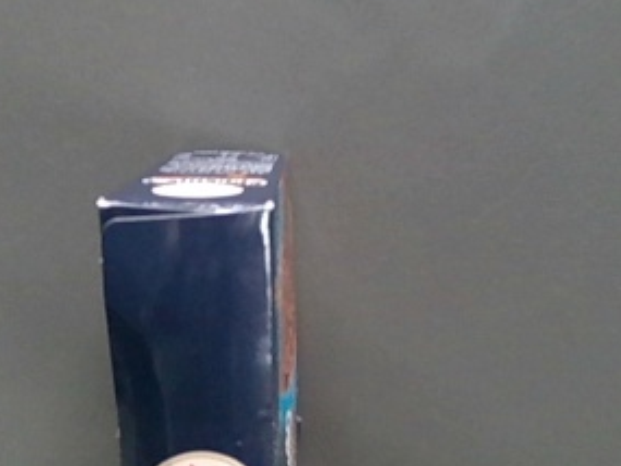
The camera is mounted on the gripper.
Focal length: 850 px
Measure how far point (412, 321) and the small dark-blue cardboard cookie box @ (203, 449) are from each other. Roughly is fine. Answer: 0.15 meters.
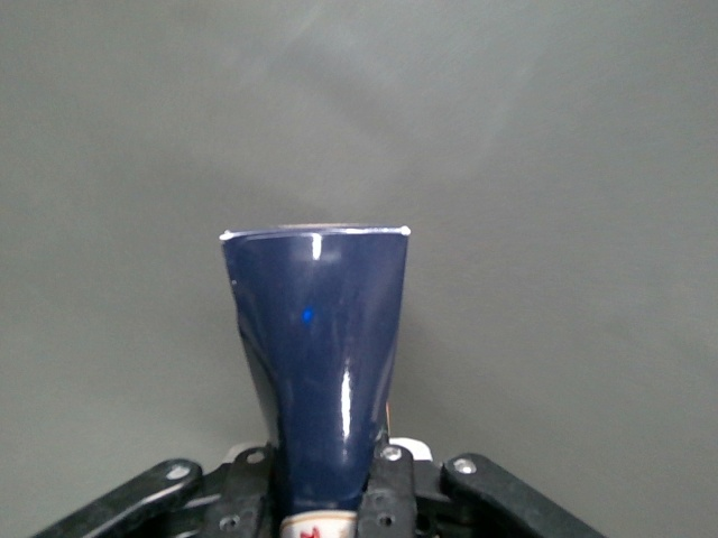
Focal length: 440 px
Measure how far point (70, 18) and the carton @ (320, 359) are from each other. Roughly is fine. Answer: 0.24 meters.
